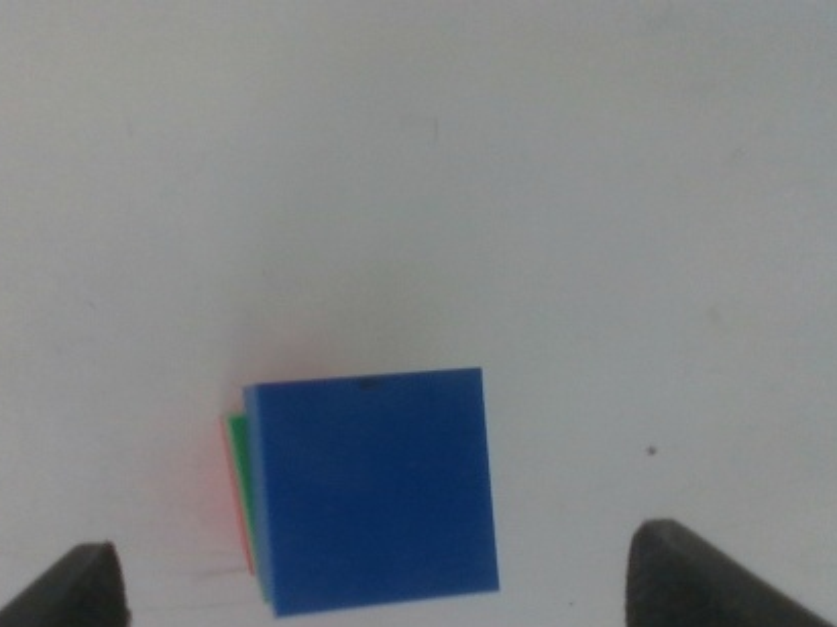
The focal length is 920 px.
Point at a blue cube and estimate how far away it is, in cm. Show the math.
Pixel: (371, 485)
Edges: (361, 378), (379, 601)
Span in the image = √((379 − 361)² + (601 − 378)²) = 224 px
Real span ≈ 4.9 cm
Depth = focal length × real span / span in the image = 920 × 4.9 / 224 = 20.1 cm
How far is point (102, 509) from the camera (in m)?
0.322
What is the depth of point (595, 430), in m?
0.368
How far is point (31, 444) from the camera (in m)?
0.319
